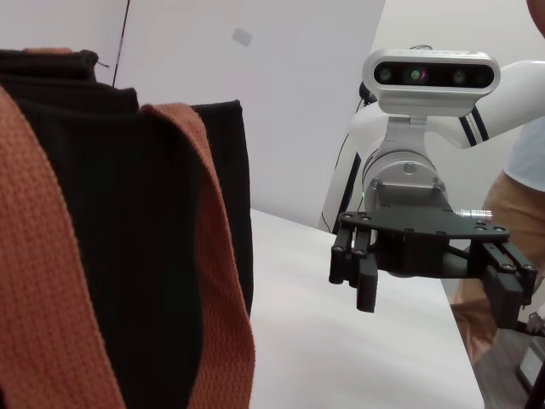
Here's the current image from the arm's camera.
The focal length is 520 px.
> From this vantage point, how far off is the spot at (505,355)?
The spot at (505,355) sits about 1957 mm away.
> Is it the case that the spot at (420,262) is closer to the camera than the spot at (353,89)? True or false?
True
> Along the viewing direction, how far away is the spot at (520,370)?
I'd estimate 1846 mm.
> What's the depth to the spot at (317,214)?
That's 839 mm.
